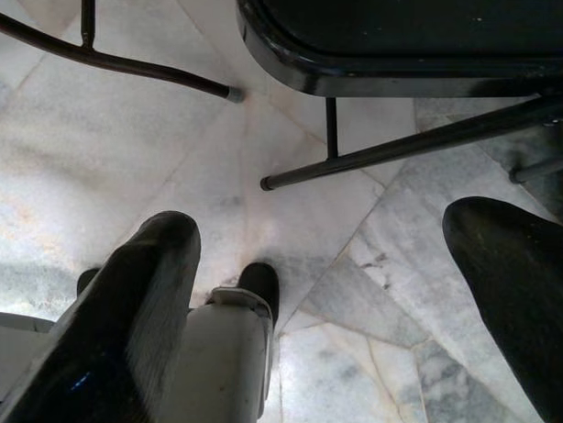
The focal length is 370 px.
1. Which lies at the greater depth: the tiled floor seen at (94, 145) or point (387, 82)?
The tiled floor seen at (94, 145)
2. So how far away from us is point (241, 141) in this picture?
Roughly 63 cm
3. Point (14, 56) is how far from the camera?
Roughly 65 cm
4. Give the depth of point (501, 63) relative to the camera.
Roughly 22 cm
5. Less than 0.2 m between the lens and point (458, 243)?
Yes
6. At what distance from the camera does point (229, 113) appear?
Roughly 64 cm
